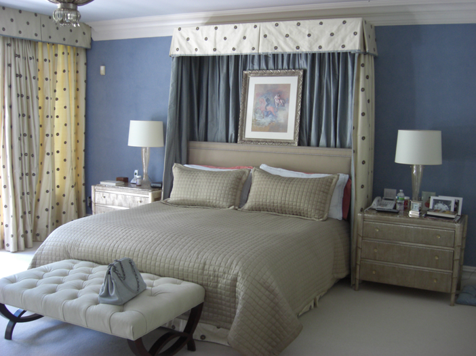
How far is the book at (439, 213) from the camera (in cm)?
471.6
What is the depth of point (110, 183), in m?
6.39
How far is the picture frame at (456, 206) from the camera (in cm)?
490.8
